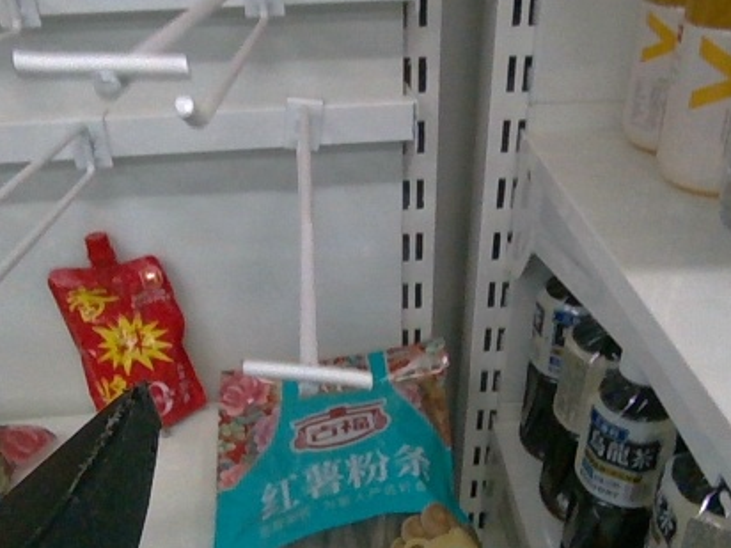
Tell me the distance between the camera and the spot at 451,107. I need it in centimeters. 55.7 centimetres
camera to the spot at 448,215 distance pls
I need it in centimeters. 60.7 centimetres
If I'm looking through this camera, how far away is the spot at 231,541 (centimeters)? 49.7 centimetres
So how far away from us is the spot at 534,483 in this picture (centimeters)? 63.9 centimetres
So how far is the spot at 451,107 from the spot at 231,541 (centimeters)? 35.9 centimetres
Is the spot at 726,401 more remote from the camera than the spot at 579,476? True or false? false
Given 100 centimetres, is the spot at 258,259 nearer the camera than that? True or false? true
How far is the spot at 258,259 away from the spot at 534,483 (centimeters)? 31.6 centimetres
